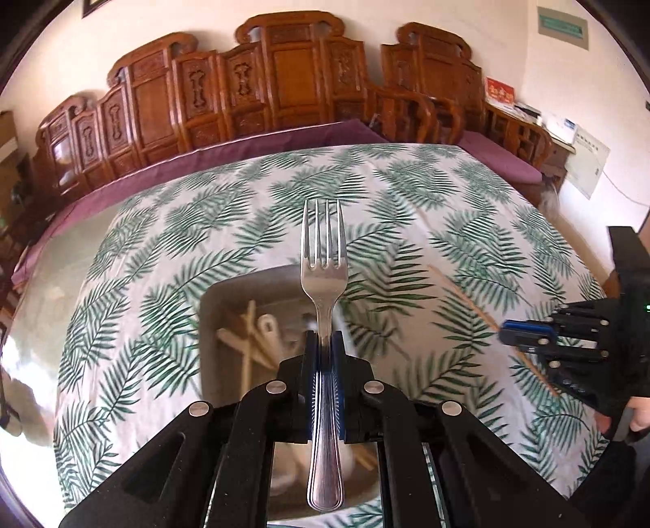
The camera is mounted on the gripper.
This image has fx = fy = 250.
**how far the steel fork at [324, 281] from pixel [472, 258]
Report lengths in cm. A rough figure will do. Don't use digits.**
twenty-seven centimetres

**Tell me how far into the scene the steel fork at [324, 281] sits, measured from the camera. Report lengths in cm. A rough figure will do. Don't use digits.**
fourteen centimetres

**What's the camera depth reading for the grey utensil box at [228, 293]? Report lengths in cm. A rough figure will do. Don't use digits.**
twenty-three centimetres

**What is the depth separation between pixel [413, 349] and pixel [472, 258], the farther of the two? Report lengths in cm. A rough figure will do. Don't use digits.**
eight centimetres

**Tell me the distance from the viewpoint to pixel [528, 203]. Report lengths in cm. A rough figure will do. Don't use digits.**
forty-three centimetres

